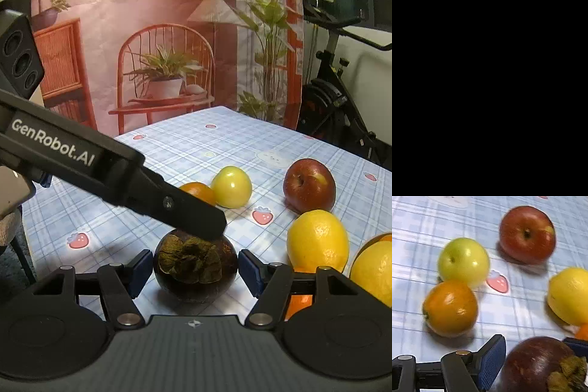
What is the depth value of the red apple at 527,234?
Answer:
250 mm
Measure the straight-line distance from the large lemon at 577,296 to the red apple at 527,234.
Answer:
78 mm
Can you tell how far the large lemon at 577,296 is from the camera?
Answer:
220 mm
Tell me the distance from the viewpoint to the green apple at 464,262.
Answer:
210 mm
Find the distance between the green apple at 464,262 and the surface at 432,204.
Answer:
111 mm
